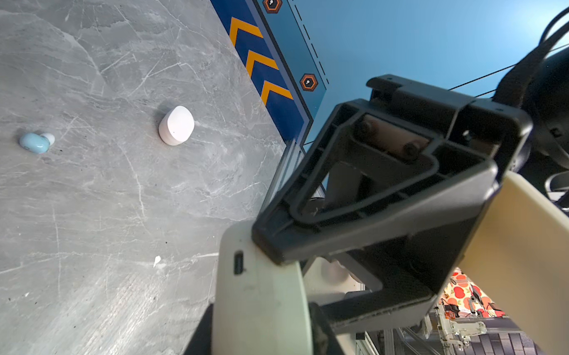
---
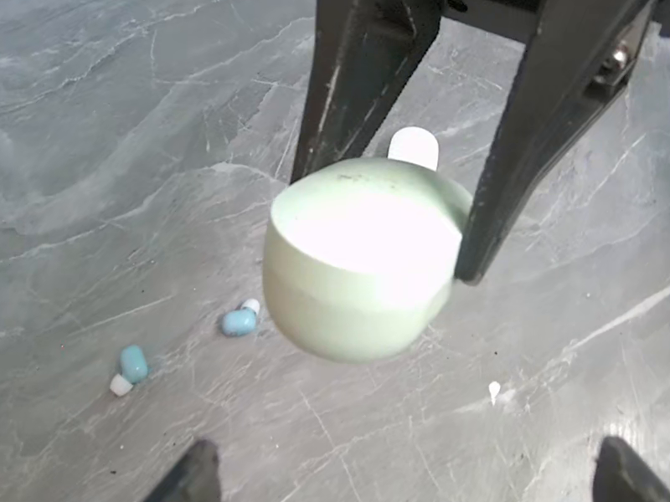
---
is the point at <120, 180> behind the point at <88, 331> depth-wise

yes

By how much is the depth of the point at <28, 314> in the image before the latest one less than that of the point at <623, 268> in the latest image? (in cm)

20.3 centimetres

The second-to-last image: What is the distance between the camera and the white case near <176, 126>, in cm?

about 38.0 centimetres

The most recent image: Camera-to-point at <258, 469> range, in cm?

about 36.0 centimetres

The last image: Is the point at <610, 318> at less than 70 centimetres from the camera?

yes

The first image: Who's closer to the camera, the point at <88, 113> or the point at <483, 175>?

the point at <483, 175>

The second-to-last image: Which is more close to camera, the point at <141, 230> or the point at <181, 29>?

the point at <141, 230>

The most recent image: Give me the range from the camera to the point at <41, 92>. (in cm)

about 51.2 centimetres

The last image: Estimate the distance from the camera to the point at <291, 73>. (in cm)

about 52.9 centimetres

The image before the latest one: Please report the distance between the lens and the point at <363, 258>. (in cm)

about 14.6 centimetres

